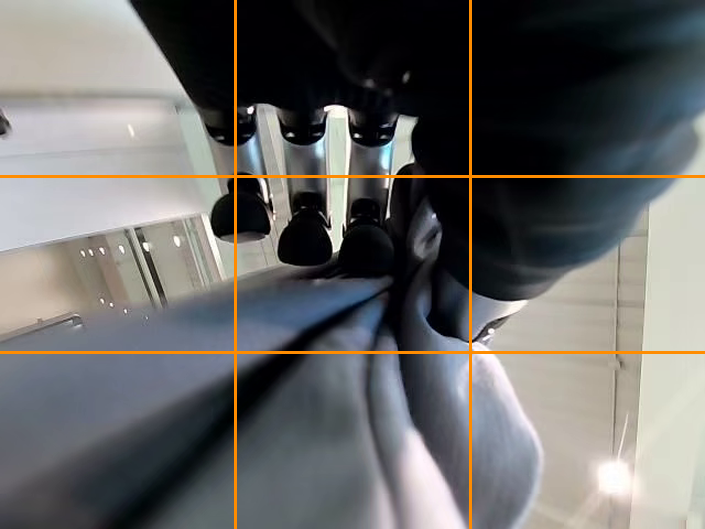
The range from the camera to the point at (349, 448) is 76 mm.
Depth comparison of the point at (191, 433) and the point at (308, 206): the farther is the point at (308, 206).
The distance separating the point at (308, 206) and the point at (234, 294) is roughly 65 mm.
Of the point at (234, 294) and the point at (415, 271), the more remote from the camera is the point at (415, 271).
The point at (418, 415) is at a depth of 96 mm.
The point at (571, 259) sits 74 mm from the camera.
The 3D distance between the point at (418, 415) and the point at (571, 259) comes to 55 mm.
